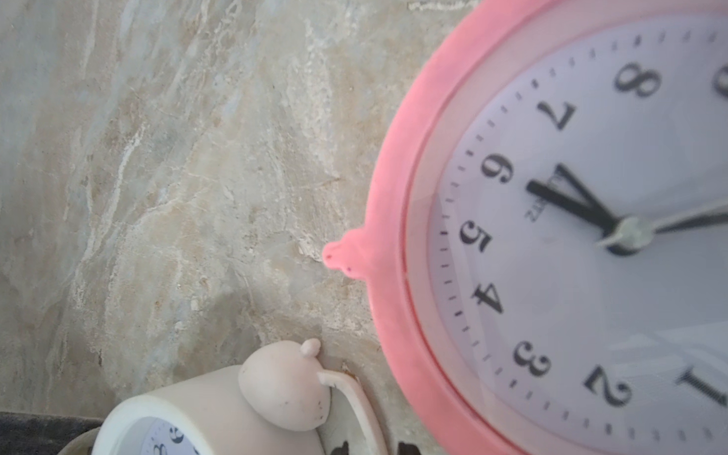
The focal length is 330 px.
Q1. How far is the surface at (202, 266) from me, looking through this camera?
(A) 45.3cm (B) 16.8cm (C) 27.6cm (D) 10.3cm
A1. (B)

Q2. When you look at this photo, can you tell me which of the two, the surface at (494, 393) or the surface at (437, 24), is positioned farther away from the camera that took it?
(A) the surface at (494, 393) (B) the surface at (437, 24)
A2. (B)

Q3. What is the distance between the surface at (563, 428) and the pink clock at (634, 264), measured point to point?
(A) 2.2cm (B) 3.5cm (C) 9.4cm (D) 5.8cm
A3. (B)

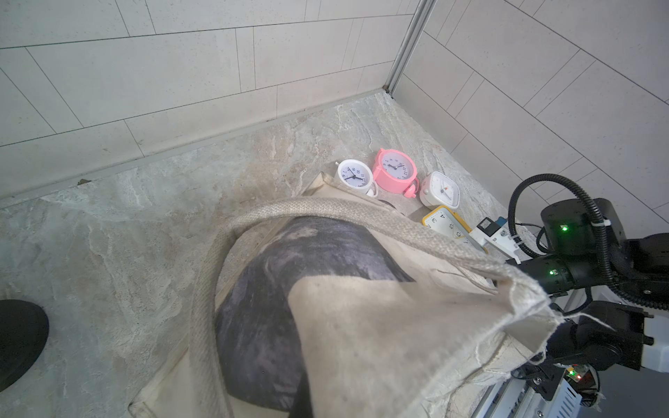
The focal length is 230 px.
Q4. How far is the surface at (164, 102) from me, looking through this camera?
(A) 65.7cm (B) 30.5cm (C) 20.8cm (D) 44.8cm
A4. (D)

Q5. When you look at this photo, can you tell me which of the two, the surface at (271, 32) or the surface at (467, 125), is positioned farther away from the camera that took it?
(A) the surface at (271, 32) (B) the surface at (467, 125)
A5. (B)

Q6. What is the distance between the surface at (408, 191) and the surface at (271, 32), measured point to point?
(A) 44.6cm (B) 27.2cm
A6. (A)

